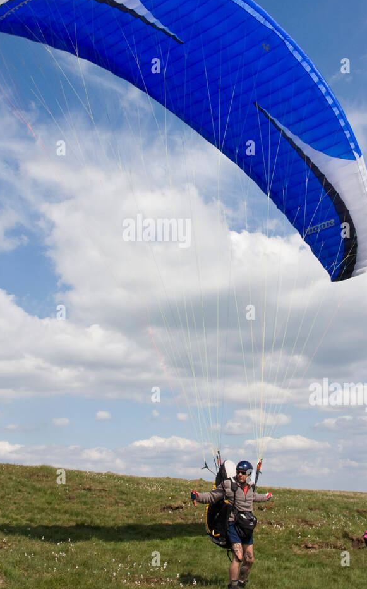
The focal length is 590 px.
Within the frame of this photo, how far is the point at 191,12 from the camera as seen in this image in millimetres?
11698

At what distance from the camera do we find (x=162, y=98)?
1331 centimetres

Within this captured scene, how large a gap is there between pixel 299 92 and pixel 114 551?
1006cm

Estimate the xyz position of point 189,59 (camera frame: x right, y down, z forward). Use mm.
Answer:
(140, -5104, 12466)

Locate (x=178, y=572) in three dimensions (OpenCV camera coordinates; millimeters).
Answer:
(-97, 4780, 10441)

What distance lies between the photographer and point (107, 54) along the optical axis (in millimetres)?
12688

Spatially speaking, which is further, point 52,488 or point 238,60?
point 52,488

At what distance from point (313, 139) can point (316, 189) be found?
1.20 m

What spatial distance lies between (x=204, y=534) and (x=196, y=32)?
36.9 ft

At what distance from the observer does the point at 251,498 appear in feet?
32.2

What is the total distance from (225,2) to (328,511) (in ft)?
46.1

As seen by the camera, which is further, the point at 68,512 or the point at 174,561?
the point at 68,512

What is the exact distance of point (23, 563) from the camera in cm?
995

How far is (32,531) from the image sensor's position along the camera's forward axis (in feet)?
42.5

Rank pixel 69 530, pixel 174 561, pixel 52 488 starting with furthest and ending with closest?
1. pixel 52 488
2. pixel 69 530
3. pixel 174 561

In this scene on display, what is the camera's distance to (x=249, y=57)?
39.6 ft

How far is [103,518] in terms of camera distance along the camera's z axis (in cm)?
1510

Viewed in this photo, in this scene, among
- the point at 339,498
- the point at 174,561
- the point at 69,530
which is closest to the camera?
the point at 174,561

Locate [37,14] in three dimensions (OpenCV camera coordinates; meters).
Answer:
(-3.02, -5.81, 11.70)

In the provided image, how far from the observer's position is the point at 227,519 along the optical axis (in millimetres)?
9880

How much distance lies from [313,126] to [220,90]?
217 centimetres

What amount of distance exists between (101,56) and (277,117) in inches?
164
